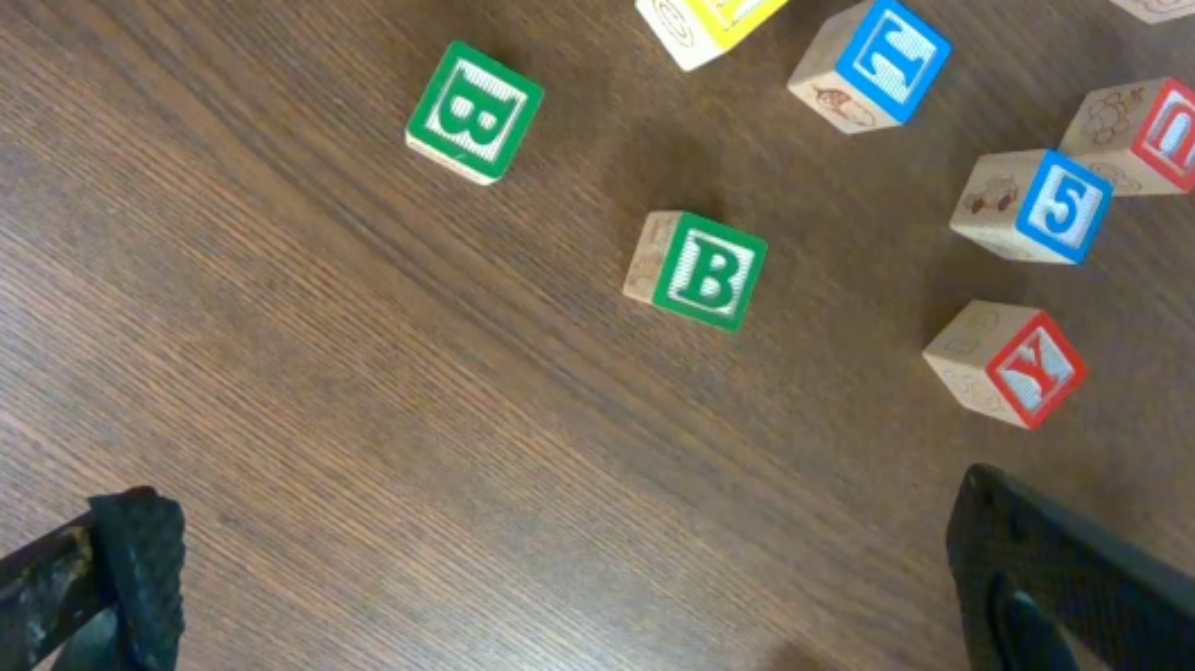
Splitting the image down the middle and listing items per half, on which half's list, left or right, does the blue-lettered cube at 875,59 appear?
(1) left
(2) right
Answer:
2
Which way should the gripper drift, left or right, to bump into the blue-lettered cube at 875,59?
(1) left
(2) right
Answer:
2
